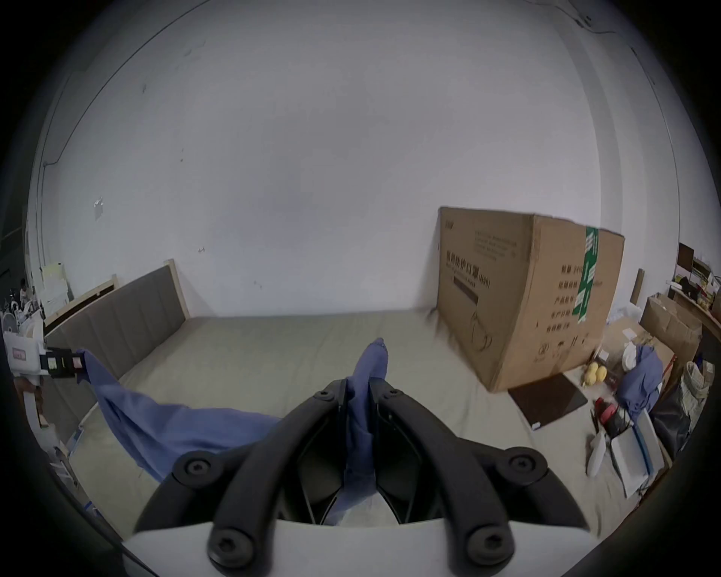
(1) Tell me the distance from the camera to the spot at pixel <544, 227>. Measure in mm. Leave out the unit.
Solution: 336
(2) I need to know: is the spot at pixel <181, 259> over 2000 mm from the camera?
Solution: no
(3) For my depth test, please say which of the spot at pixel <468, 423> and the spot at pixel <305, 289> is the farther object.
Solution: spot at pixel <305, 289>
